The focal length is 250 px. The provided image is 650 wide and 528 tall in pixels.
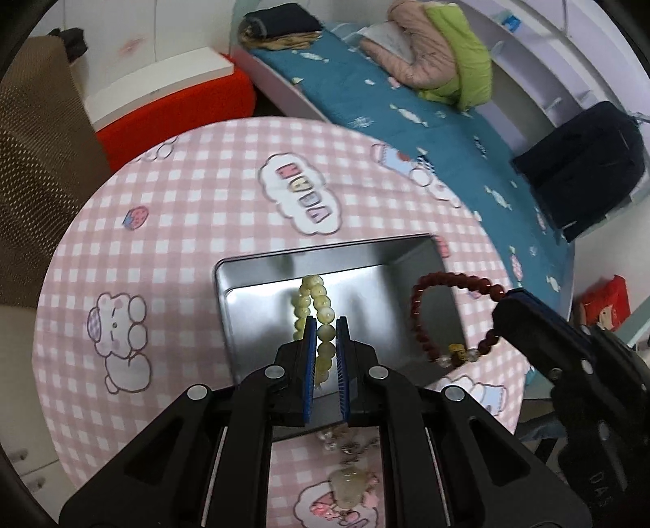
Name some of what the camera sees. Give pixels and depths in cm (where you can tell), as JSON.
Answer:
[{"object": "pale yellow bead bracelet", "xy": [313, 293]}, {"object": "pale stone pendant", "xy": [345, 487]}, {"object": "red bracelet", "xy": [431, 313]}, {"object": "silver metal tin", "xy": [260, 309], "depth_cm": 17.6}]

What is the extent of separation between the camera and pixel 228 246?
0.19 m

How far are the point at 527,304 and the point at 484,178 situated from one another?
1036mm

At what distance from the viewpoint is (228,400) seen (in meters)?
0.07

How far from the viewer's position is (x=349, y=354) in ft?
0.30

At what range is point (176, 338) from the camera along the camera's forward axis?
15.3 centimetres

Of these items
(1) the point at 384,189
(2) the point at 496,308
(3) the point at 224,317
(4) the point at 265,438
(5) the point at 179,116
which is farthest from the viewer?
(5) the point at 179,116

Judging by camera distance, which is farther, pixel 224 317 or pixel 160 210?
pixel 160 210

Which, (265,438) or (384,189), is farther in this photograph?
(384,189)

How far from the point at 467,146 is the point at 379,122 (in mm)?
487

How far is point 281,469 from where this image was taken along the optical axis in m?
0.14

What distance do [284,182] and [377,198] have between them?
0.10m

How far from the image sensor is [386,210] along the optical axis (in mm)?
247

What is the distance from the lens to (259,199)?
0.21 metres

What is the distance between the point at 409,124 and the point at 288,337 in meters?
0.92

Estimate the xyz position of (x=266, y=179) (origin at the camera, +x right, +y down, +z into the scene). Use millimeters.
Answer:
(-55, -75, 218)

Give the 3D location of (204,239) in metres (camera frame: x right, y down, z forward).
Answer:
(-0.097, -0.018, 0.184)

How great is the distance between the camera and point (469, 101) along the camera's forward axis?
0.92m
